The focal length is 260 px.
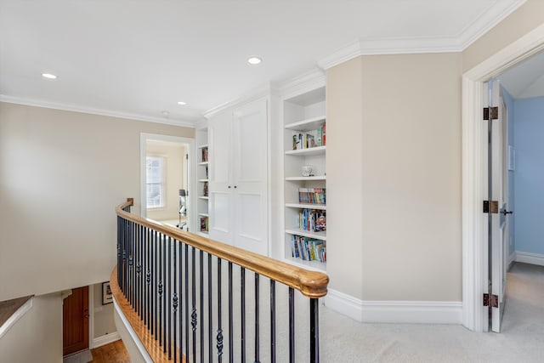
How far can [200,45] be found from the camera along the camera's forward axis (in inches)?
80.4

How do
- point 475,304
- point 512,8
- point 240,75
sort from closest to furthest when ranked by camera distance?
point 512,8, point 475,304, point 240,75

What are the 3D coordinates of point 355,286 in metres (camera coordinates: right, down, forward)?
(0.68, 0.85, 2.06)

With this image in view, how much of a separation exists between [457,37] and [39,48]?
10.7ft

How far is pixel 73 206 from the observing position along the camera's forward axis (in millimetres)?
3582

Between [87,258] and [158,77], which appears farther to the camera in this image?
[87,258]

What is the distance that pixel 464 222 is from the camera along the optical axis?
191cm

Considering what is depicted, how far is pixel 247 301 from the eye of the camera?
2275 millimetres

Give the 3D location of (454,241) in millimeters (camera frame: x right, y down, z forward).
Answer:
(1389, 453, 1945)

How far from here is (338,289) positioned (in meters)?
2.18

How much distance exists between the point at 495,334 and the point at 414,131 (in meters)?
1.56

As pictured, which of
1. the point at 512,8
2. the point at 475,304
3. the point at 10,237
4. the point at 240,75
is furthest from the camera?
the point at 10,237

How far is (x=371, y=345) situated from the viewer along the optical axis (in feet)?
5.57

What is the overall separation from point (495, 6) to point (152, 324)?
3.06 m

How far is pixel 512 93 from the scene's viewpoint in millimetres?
3430

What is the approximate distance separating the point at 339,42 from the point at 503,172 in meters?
1.87

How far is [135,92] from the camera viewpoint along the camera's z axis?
121 inches

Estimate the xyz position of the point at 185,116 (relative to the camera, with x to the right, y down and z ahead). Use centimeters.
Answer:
(-142, -108, 421)

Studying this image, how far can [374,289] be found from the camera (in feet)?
6.61

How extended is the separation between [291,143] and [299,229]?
3.24 ft

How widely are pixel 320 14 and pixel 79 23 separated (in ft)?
5.36

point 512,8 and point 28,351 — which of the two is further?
point 28,351
